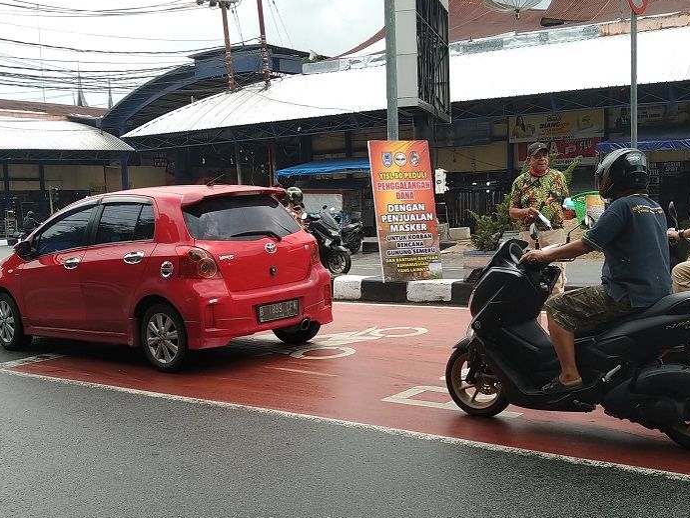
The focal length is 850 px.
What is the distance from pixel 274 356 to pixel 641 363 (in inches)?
159

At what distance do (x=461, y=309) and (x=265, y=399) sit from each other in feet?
17.2

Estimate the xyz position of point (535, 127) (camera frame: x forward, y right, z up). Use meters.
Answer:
(30.96, 6.83, 4.70)

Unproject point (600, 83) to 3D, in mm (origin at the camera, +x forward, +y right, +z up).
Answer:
(26573, 7825, 5356)

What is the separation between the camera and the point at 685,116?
94.7 feet

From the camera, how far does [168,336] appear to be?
7.44 metres

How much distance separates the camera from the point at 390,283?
1244 cm

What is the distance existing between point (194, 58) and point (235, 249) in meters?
34.9

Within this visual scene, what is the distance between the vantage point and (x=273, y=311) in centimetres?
759

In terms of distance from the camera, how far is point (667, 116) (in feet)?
95.3

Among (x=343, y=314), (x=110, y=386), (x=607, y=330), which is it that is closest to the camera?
(x=607, y=330)

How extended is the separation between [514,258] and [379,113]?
25337 millimetres

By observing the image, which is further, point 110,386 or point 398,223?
point 398,223

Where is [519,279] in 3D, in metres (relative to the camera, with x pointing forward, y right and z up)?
(5.27, 1.07, -0.13)

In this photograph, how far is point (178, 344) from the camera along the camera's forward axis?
24.1 feet

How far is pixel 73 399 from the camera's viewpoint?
21.9 ft

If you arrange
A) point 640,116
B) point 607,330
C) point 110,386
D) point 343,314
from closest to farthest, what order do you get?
1. point 607,330
2. point 110,386
3. point 343,314
4. point 640,116

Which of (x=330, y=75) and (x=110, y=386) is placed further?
(x=330, y=75)

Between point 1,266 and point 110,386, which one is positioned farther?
point 1,266

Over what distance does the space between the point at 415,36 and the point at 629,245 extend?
13022 millimetres

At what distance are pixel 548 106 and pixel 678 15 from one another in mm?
7244

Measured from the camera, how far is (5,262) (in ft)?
29.5

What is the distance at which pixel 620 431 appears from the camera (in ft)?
17.6
